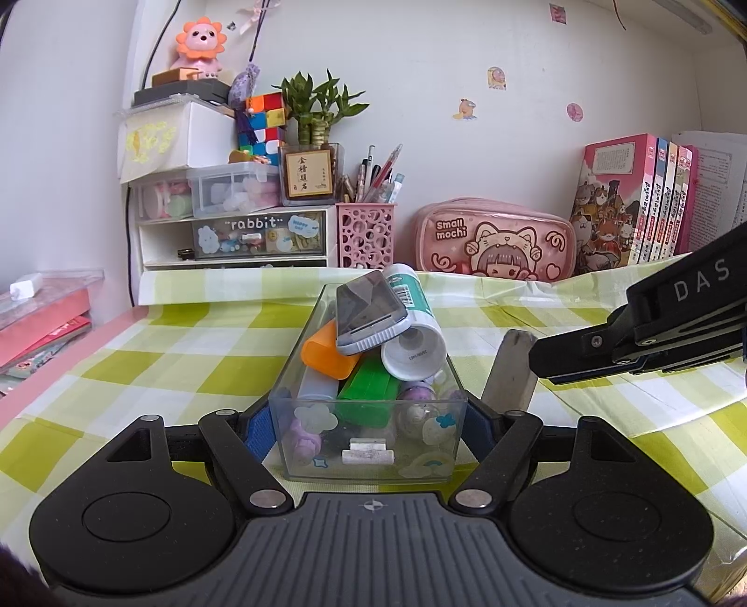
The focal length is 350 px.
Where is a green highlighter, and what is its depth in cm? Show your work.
Location: (369, 384)
Edge pixels: (346, 381), (396, 397)
Apparent size = sqrt((396 - 346)^2 + (397 - 381)^2) = 52 px
Physical size ≈ 2.2 cm
Depth = focal length * physical size / apparent size = 350 * 2.2 / 52 = 14.8 cm
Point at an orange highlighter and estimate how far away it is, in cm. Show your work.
Location: (320, 355)
Edge pixels: (314, 335), (348, 376)
Apparent size = sqrt((348 - 314)^2 + (376 - 335)^2) = 53 px
Physical size ≈ 2.3 cm
Depth = focal length * physical size / apparent size = 350 * 2.3 / 53 = 15.2 cm
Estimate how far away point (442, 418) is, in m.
0.122
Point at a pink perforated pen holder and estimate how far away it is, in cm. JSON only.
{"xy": [364, 226], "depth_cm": 42.8}
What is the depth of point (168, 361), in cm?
23.2
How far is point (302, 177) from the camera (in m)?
0.397
